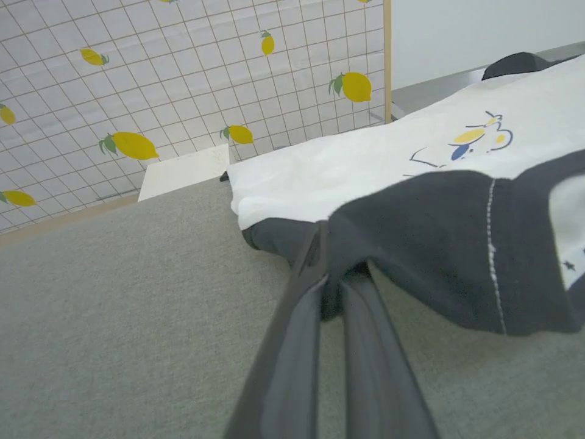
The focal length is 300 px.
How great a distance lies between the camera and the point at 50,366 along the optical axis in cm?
20.3

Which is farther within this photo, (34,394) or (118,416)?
(34,394)

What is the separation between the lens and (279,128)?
0.812 metres

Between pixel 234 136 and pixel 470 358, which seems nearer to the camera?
pixel 470 358

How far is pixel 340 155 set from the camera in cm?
26.7

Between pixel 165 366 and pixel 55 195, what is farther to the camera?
pixel 55 195

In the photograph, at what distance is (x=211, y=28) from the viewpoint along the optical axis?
626 mm

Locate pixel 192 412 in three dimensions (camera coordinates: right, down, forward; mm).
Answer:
(-53, 102, 162)

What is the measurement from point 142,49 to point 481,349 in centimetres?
76.3

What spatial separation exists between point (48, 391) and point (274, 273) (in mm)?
154

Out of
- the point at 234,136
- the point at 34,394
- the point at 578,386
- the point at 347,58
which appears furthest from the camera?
the point at 234,136

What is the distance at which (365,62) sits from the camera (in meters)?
0.727

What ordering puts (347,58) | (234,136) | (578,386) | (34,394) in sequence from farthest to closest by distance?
(234,136) > (347,58) > (34,394) > (578,386)

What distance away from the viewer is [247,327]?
0.619ft

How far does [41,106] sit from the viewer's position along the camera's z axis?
666 mm

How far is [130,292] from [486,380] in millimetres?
236

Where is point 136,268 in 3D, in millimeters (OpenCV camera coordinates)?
(-124, 39, 250)

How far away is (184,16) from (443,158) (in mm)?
629

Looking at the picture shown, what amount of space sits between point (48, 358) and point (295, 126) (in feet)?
2.363

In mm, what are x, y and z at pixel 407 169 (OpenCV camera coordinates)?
(89, -39, 224)

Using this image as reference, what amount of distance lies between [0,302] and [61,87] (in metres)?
0.576

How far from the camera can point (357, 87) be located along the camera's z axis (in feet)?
2.520

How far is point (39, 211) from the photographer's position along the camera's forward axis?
844 millimetres
